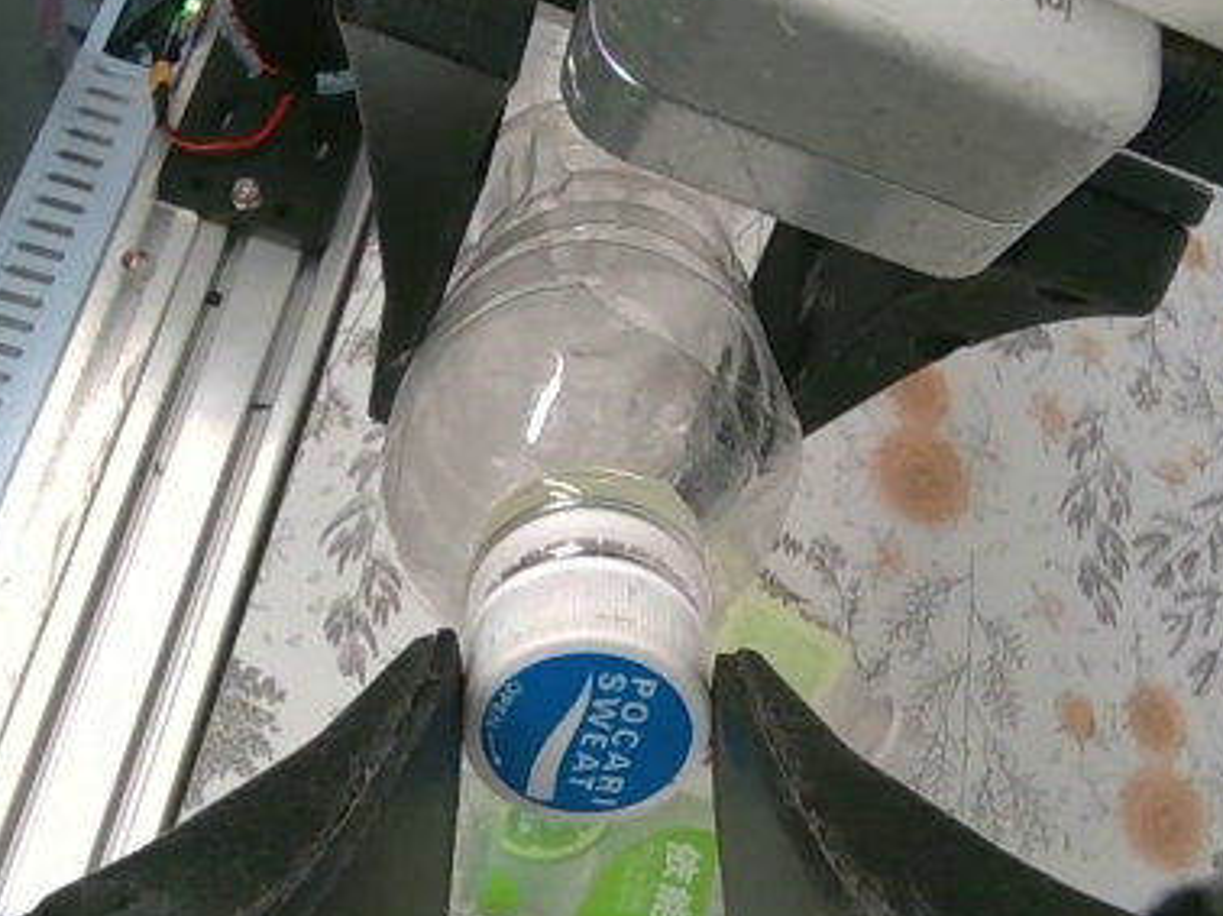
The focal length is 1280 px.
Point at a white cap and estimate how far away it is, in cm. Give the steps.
Location: (583, 600)
Endpoints: (588, 509), (588, 817)
Size in pixels = 817 - 509 = 308 px
Actual size: about 3.7 cm
Depth = focal length * actual size / size in pixels = 1280 * 3.7 / 308 = 15.4 cm
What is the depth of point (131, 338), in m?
0.485
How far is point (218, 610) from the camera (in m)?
0.458
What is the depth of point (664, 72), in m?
0.095
